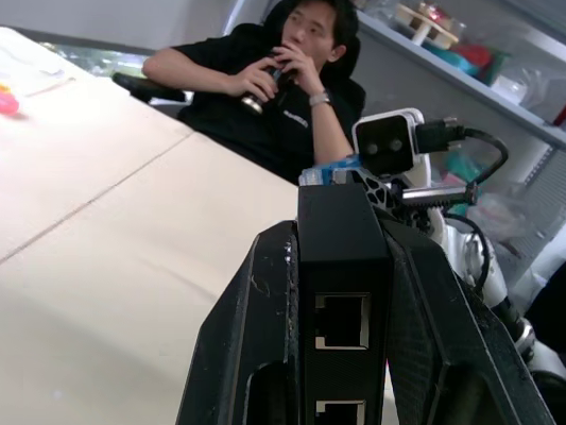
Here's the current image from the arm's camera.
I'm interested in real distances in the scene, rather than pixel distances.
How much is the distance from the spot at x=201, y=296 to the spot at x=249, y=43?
0.95 meters.
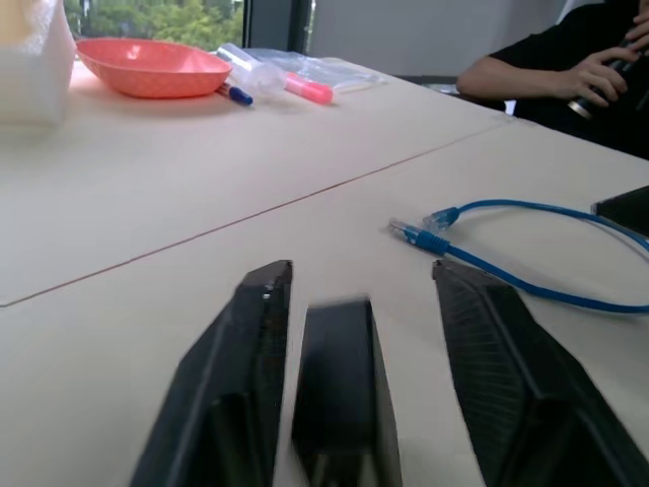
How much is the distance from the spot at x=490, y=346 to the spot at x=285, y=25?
0.85 meters.
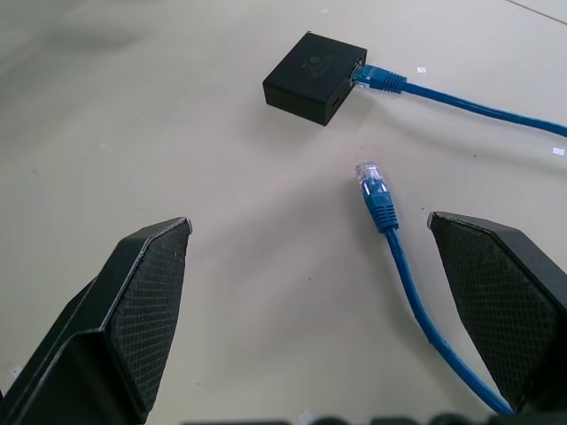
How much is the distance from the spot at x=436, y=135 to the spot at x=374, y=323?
0.11 meters.
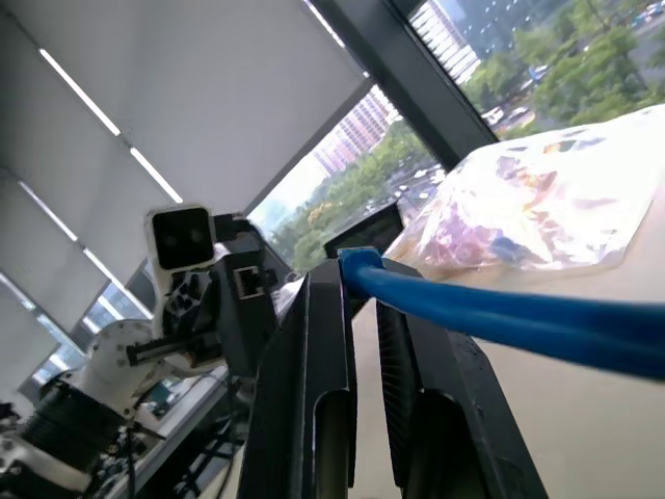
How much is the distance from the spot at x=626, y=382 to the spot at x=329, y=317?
0.24 meters.
